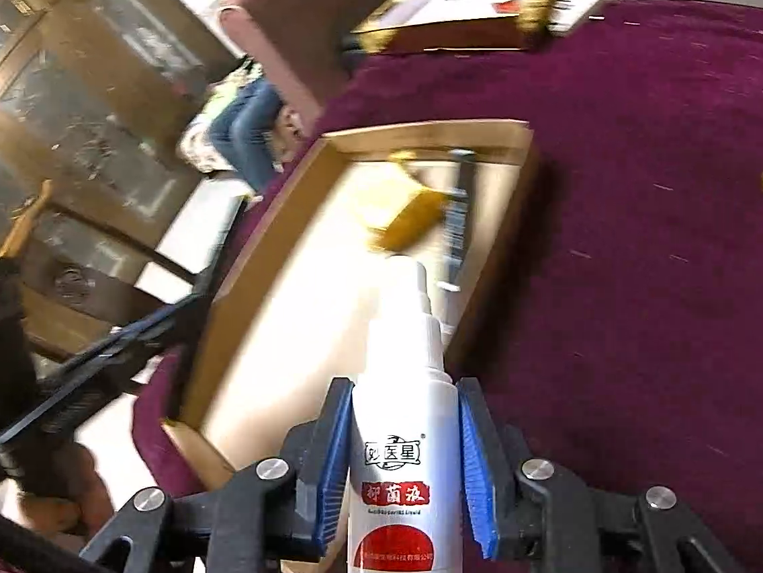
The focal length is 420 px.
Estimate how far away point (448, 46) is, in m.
0.395
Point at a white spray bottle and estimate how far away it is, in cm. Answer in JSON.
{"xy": [406, 545], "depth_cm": 8.3}
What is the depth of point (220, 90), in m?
2.215
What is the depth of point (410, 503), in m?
0.088
